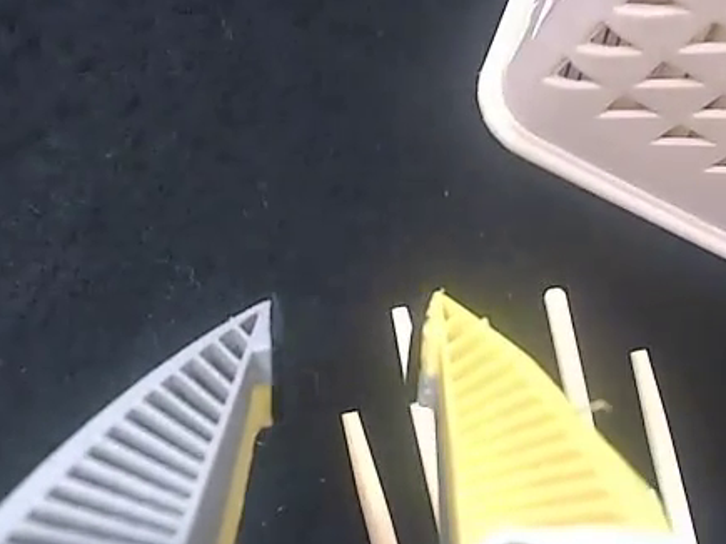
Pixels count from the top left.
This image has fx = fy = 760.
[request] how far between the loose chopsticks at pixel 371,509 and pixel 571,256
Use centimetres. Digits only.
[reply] 8.7
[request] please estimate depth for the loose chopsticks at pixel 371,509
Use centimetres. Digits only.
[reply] 17.1
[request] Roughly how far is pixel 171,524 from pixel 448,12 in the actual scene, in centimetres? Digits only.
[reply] 17.7
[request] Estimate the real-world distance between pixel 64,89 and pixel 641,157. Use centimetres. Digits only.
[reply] 14.8
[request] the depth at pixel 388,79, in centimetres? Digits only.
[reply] 20.8
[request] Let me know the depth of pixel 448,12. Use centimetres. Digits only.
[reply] 22.1
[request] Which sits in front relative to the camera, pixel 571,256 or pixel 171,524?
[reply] pixel 171,524
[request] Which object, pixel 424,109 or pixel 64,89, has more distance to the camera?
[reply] pixel 424,109
